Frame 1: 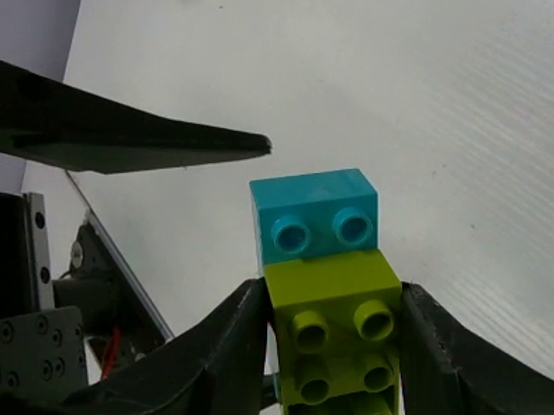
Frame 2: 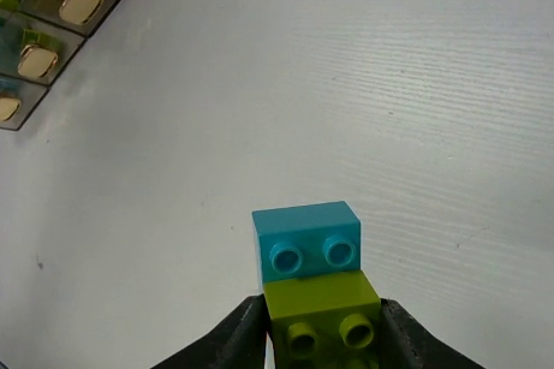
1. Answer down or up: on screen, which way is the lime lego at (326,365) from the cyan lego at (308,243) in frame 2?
down
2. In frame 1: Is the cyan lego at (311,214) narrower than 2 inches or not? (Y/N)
Y
